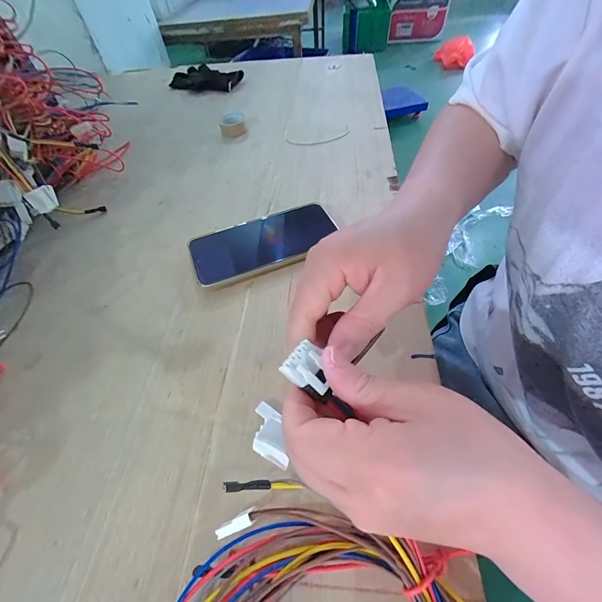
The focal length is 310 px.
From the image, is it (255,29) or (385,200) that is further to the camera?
(255,29)

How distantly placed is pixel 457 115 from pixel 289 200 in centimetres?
19.8

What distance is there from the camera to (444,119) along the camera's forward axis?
0.934ft

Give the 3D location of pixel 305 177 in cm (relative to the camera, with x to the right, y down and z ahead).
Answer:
(0.6, -17.0, 42.9)

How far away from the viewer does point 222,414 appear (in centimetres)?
24.3

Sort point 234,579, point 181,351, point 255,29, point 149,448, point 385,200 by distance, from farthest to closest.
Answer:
point 255,29, point 385,200, point 181,351, point 149,448, point 234,579

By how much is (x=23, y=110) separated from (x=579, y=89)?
1.847 feet

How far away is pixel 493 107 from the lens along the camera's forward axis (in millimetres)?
240

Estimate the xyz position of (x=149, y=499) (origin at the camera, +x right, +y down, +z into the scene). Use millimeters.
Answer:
(-104, 136, 213)

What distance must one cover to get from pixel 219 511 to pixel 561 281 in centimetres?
26.2

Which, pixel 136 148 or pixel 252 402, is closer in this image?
pixel 252 402

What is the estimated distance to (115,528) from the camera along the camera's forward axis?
8.04 inches

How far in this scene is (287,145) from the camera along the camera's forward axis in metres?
0.484

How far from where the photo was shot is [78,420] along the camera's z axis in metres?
0.250

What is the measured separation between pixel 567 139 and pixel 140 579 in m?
0.372

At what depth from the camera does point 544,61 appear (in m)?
0.194

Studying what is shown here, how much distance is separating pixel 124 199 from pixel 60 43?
0.560 metres

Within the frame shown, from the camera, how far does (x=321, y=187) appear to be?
41.2cm

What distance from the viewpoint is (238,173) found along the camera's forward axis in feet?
1.452

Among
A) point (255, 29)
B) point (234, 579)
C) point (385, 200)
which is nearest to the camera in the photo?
point (234, 579)

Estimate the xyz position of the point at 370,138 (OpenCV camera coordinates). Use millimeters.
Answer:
(109, -255, 488)

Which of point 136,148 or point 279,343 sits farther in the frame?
point 136,148

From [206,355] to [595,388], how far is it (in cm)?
27.8
